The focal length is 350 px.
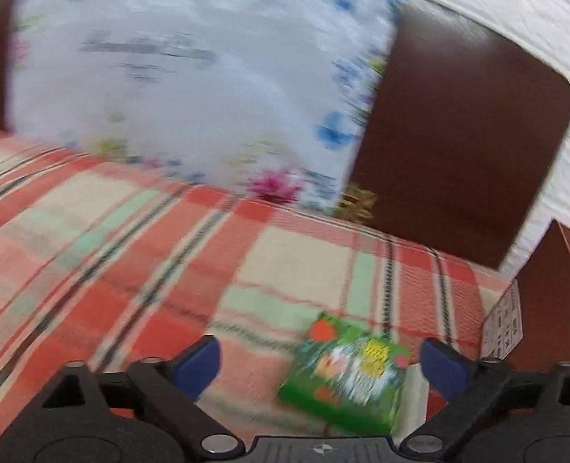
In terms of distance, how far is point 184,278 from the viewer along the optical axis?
0.716 ft

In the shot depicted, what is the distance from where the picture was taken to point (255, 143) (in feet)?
1.08

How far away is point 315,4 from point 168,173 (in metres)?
0.23

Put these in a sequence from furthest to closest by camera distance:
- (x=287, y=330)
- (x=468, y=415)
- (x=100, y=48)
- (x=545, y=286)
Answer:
(x=100, y=48) > (x=287, y=330) > (x=545, y=286) > (x=468, y=415)

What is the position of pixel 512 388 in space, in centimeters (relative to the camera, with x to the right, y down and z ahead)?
(5.8, 4.0, 6.9)

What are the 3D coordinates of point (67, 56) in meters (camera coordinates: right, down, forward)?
(-0.261, -0.207, 0.314)

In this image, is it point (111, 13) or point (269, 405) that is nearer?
point (269, 405)

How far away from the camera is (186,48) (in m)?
0.30

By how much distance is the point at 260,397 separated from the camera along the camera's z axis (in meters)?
0.16

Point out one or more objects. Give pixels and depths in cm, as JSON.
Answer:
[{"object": "small green packet", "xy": [349, 377], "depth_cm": 15.9}, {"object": "brown cardboard box", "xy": [552, 302], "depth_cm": 13.5}]

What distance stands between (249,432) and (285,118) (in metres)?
0.26

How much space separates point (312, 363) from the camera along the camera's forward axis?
165mm

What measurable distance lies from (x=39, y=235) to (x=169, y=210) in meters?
0.11

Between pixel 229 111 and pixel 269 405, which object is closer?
pixel 269 405

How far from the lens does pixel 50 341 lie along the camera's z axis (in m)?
0.15

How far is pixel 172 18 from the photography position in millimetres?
285

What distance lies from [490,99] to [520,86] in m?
0.04

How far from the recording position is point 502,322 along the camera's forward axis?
0.626 ft
